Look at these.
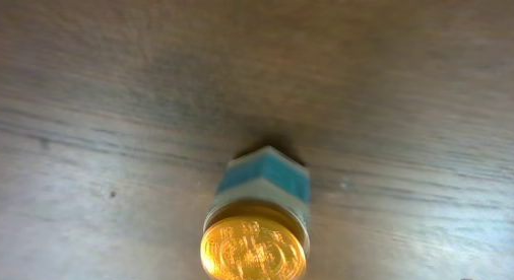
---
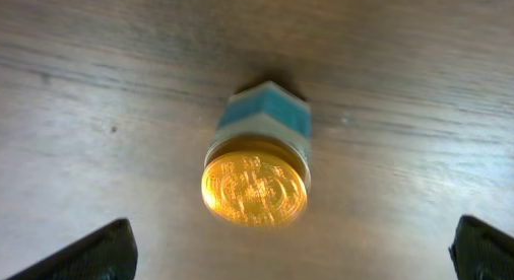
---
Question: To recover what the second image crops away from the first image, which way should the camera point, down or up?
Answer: Up

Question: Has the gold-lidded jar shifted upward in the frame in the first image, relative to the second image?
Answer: No

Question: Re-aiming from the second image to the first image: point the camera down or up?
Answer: Up

